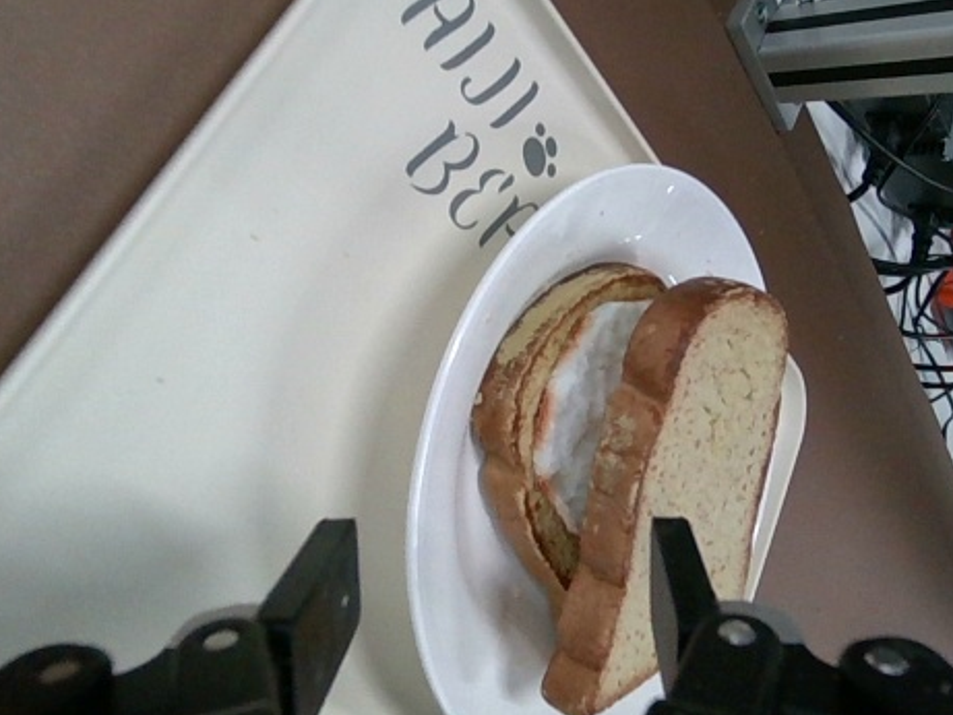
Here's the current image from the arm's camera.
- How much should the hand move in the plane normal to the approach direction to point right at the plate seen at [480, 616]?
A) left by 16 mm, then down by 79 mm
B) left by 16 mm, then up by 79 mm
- A) left by 16 mm, then down by 79 mm
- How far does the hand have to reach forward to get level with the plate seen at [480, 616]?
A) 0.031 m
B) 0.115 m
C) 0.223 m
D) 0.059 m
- B) 0.115 m
